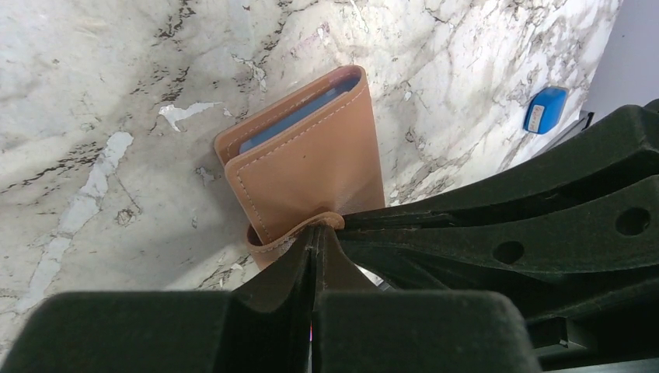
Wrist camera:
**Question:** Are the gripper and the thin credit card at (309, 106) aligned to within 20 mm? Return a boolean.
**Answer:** False

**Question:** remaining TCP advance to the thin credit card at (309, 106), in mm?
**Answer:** Roughly 37 mm.

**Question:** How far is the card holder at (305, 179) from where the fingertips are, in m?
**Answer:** Close to 0.026 m.

